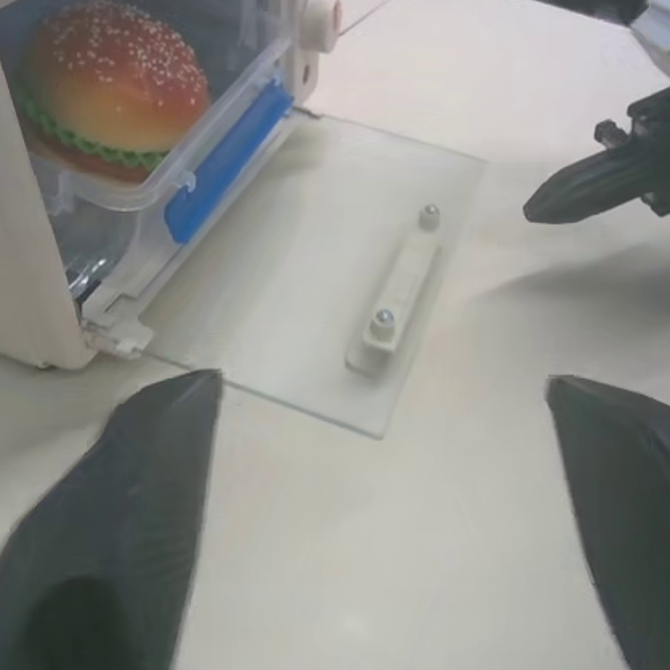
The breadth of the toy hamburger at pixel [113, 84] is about 7 centimetres.
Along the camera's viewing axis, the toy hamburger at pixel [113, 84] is 26 centimetres out.
